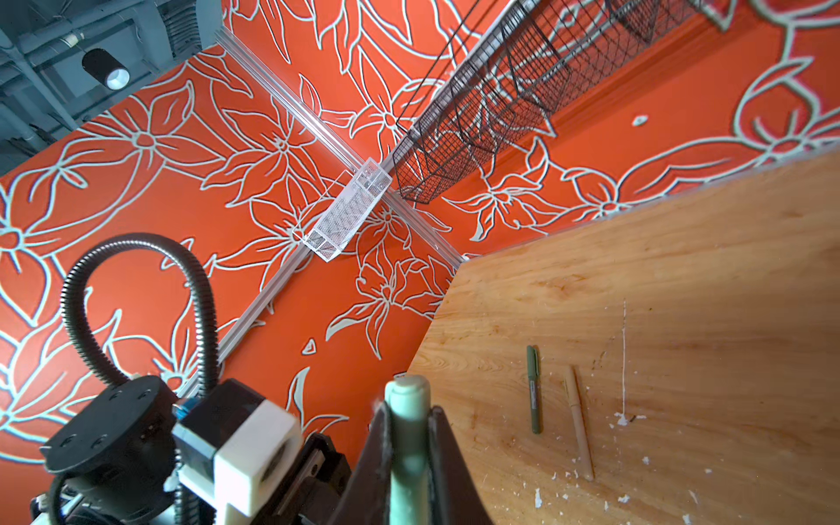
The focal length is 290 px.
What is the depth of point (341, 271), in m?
0.854
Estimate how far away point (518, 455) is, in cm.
42.9
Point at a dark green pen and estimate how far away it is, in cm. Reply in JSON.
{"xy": [532, 351], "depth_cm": 51.5}
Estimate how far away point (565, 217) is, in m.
0.681
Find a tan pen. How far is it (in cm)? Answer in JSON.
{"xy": [573, 394], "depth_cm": 41.5}
